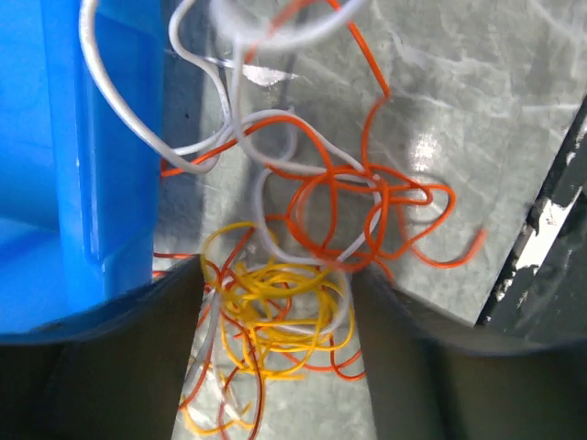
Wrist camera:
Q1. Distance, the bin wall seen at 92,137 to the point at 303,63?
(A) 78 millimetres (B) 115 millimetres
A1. (A)

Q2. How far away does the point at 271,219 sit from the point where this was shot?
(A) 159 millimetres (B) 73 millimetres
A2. (A)

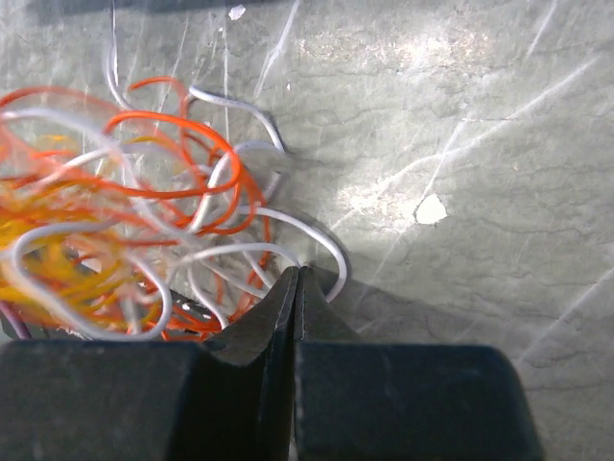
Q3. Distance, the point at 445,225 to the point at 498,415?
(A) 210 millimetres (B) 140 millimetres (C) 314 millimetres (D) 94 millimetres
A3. (D)

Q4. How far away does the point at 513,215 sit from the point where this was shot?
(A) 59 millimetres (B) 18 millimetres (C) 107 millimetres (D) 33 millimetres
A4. (C)

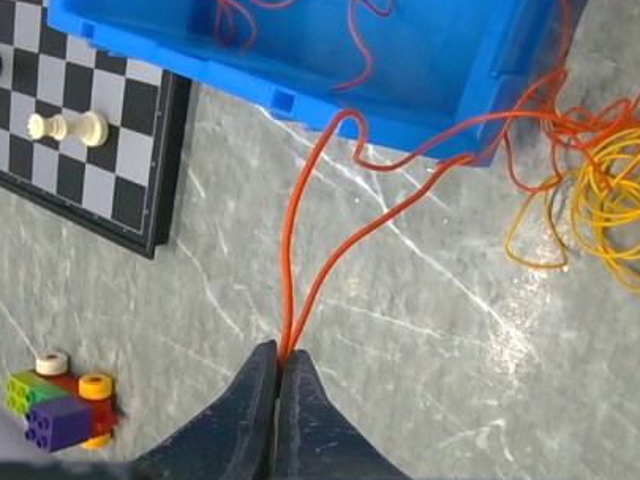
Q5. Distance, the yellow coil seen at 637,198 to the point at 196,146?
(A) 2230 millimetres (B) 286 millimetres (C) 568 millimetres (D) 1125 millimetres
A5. (B)

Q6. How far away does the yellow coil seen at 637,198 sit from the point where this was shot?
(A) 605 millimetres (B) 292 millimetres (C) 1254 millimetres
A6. (B)

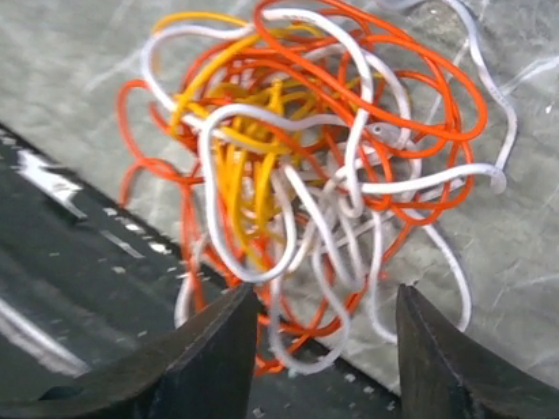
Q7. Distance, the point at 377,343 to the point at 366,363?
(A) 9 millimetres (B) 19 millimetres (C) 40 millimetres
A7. (A)

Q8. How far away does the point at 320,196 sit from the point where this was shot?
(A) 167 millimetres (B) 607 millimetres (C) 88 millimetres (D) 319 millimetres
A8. (A)

